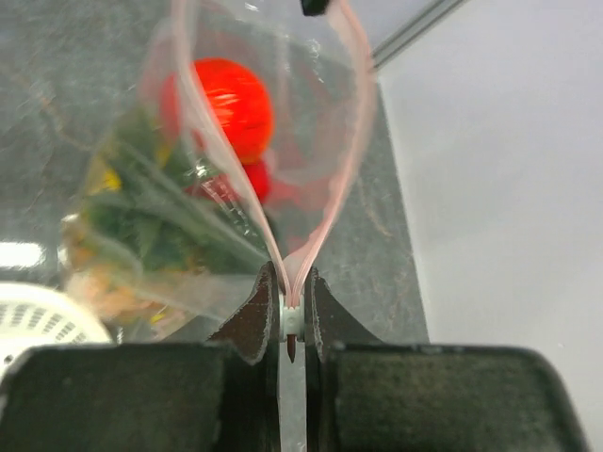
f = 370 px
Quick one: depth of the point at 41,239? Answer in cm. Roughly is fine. 34cm
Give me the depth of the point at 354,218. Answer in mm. 619mm
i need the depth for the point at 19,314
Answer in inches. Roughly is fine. 11in
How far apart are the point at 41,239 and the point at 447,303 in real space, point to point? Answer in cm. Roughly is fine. 60cm
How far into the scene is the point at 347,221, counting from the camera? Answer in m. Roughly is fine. 0.61m
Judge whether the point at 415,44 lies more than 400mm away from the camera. yes
